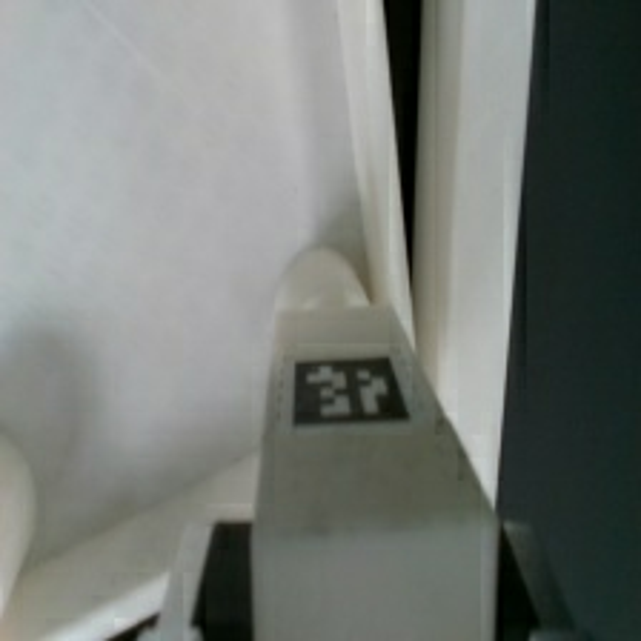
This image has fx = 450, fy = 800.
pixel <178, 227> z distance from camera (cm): 14.4
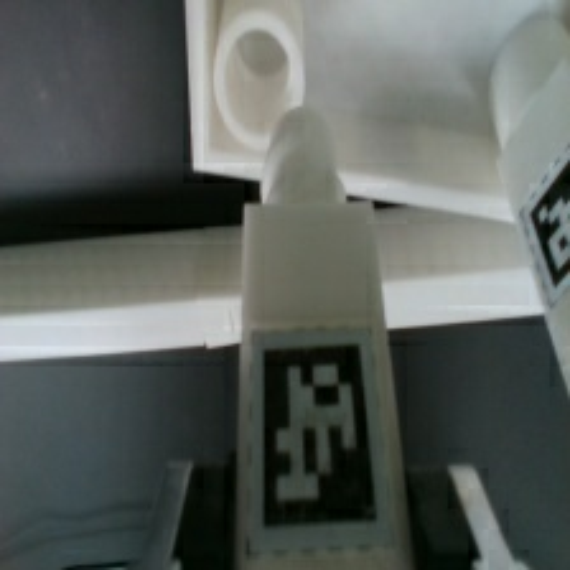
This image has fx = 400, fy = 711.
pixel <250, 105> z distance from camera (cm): 15.9
